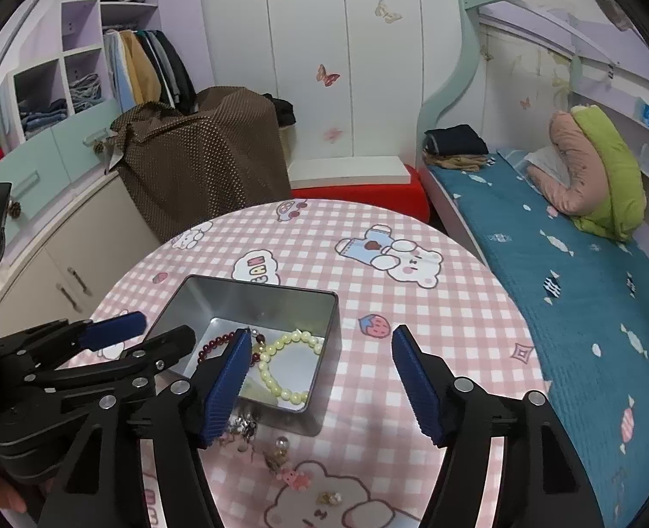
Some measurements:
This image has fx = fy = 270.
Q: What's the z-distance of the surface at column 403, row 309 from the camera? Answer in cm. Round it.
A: 26cm.
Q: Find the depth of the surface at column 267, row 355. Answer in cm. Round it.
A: 23cm.
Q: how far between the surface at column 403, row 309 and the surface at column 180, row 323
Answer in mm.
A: 219mm.
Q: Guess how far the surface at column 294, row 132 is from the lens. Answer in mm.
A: 1399mm.
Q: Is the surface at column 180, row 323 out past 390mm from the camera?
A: No.
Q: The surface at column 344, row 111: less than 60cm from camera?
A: No.
